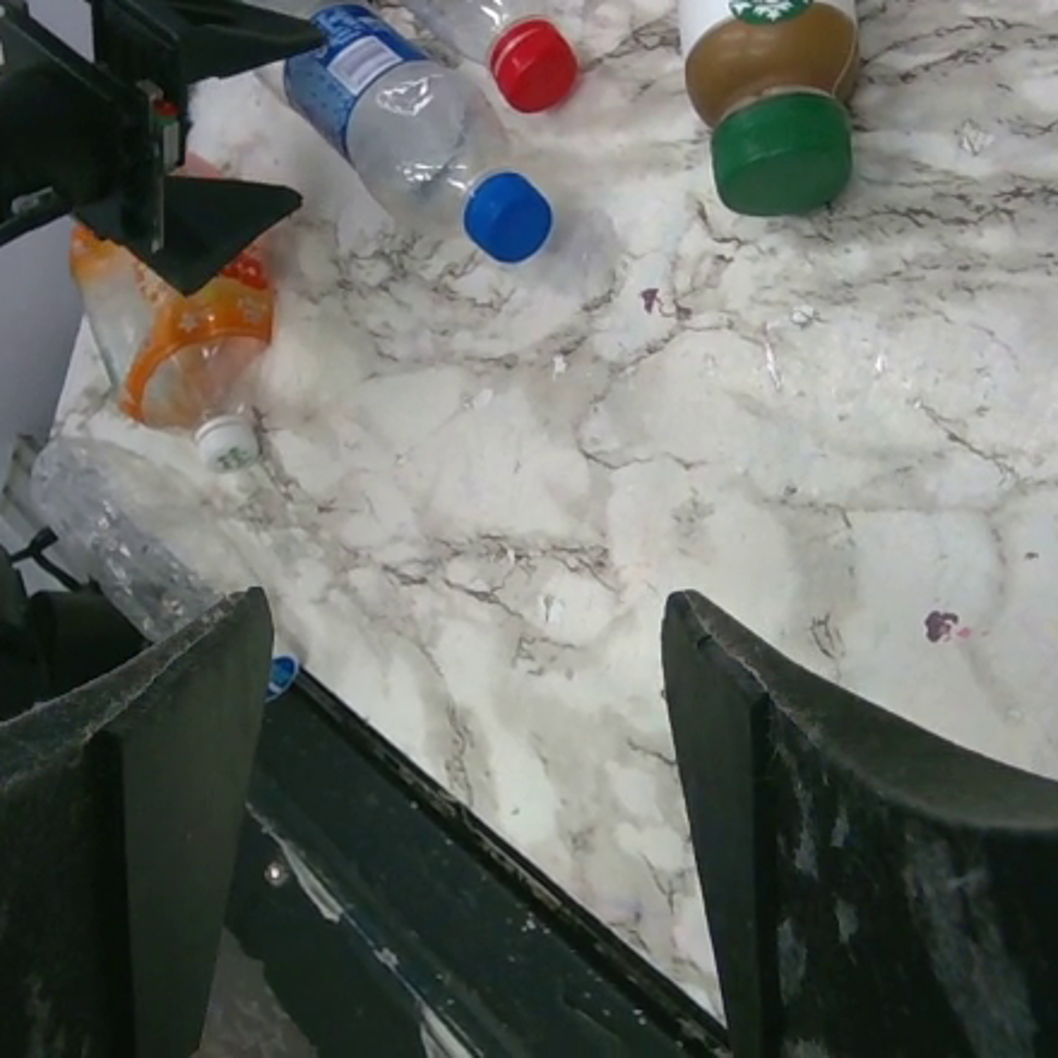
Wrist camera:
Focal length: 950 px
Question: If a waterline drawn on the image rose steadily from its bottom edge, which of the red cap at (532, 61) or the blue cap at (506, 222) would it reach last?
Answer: The red cap.

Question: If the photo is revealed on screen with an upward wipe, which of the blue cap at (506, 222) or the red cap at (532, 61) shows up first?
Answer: The blue cap.

